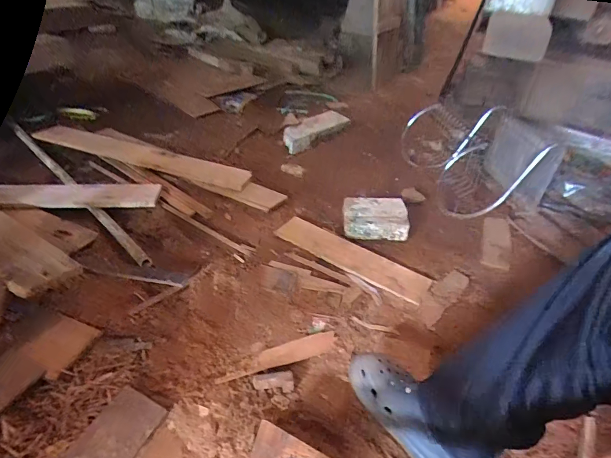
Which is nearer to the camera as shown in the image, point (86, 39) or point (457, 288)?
point (457, 288)

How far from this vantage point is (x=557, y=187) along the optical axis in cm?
133.0

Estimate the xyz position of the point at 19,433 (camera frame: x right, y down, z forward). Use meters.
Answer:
(-0.435, 0.312, 0.579)

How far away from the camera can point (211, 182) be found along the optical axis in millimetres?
1186

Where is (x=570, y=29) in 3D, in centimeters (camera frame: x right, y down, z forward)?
(101.9, -76.7, 146.4)

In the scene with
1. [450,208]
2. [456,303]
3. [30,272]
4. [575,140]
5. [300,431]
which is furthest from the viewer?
[575,140]

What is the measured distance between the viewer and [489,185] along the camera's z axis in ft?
4.467

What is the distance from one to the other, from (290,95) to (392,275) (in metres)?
1.444

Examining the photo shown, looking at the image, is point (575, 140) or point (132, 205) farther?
point (575, 140)

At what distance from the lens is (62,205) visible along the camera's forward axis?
1.039 metres

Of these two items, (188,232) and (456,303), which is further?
(188,232)

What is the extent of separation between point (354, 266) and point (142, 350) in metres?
0.498

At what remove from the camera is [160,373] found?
682 mm

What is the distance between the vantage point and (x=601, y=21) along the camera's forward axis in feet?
4.891

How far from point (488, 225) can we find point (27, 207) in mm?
1293

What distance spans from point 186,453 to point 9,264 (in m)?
0.519

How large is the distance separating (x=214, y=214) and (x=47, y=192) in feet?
1.577

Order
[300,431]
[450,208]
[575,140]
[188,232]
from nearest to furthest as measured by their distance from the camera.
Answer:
[300,431]
[188,232]
[450,208]
[575,140]

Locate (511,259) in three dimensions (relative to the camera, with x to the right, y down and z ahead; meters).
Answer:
(0.573, 0.084, 1.056)

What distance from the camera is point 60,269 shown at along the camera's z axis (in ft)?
2.409

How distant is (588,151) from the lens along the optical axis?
1.494 metres

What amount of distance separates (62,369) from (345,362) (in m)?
0.507

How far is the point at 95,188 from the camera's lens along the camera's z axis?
108.0 centimetres
